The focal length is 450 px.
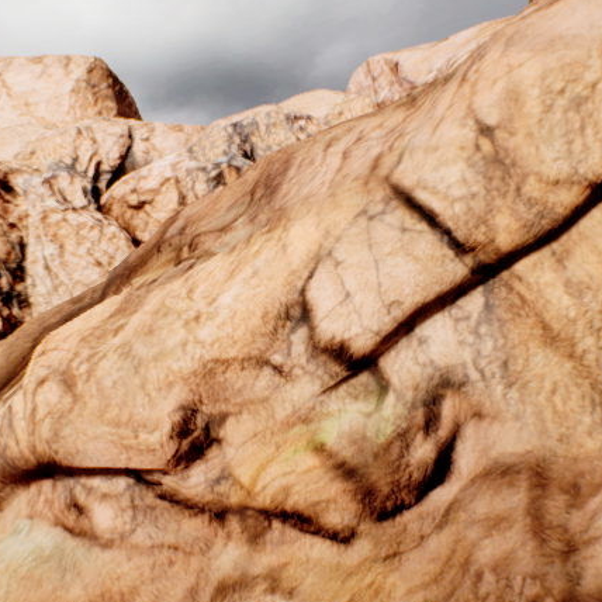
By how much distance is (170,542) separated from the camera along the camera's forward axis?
6819 millimetres

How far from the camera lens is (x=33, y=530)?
741 cm

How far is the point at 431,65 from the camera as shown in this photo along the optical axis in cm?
4325

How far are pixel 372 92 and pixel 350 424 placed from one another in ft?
172

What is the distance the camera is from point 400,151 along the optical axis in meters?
7.83

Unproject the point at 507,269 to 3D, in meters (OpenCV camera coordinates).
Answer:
(2.99, -0.47, 6.76)

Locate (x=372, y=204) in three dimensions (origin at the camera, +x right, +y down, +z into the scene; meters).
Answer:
(1.06, -1.48, 6.93)

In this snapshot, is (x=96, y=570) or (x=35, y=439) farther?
(x=96, y=570)

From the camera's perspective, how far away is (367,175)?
7481 mm

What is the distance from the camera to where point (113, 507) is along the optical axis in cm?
660

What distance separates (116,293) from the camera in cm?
1023

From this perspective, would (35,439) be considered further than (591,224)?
No

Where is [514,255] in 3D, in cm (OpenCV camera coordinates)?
(306, -67, 669)

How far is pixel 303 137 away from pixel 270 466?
127ft

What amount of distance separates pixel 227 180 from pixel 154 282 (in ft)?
105

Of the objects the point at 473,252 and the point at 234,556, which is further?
the point at 234,556

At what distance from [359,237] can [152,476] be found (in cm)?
467

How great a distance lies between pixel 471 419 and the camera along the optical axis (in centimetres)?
682

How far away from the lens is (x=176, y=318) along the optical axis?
6.14 m

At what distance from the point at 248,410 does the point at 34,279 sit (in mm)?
30735

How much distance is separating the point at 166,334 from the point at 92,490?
2.79 m
